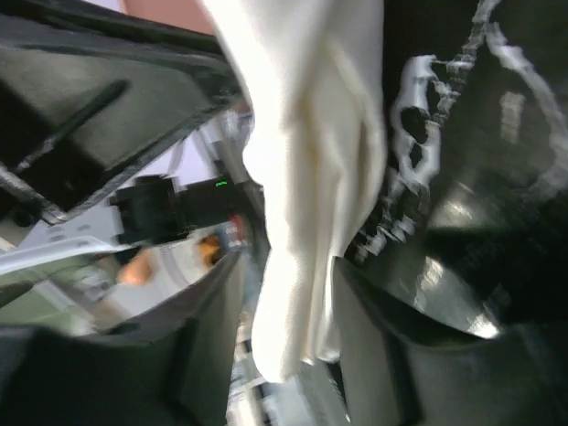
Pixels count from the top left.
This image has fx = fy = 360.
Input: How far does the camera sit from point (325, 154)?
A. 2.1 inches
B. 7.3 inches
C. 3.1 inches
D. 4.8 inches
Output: D.
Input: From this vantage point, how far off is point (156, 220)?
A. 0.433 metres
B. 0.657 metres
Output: A.
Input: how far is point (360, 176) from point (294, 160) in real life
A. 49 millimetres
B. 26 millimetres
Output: B.
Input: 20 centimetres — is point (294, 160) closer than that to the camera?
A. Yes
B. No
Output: A.
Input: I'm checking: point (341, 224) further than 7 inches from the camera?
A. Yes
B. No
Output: B.
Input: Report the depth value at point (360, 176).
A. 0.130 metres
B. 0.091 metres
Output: A.
